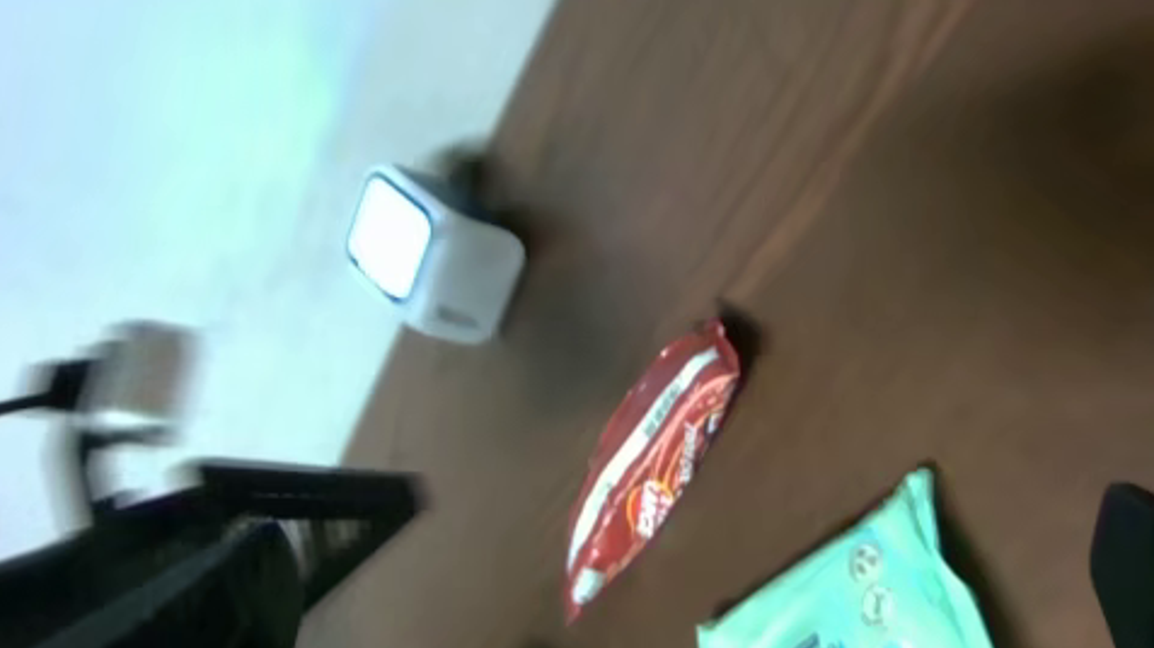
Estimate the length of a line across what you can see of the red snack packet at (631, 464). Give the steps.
Actual size ≈ 4.4 cm
Endpoints: (598, 447), (681, 490)
Apparent size = √((681 - 598)² + (490 - 447)²) = 93 px
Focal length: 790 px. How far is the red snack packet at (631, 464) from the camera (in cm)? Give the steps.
Depth = focal length × actual size / apparent size = 790 × 4.4 / 93 = 37.4 cm
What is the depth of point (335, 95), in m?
0.572
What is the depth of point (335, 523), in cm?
26.5
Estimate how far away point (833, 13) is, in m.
0.334
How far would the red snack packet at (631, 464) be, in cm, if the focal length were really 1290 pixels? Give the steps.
Depth = focal length × actual size / apparent size = 1290 × 4.4 / 93 = 61.0 cm
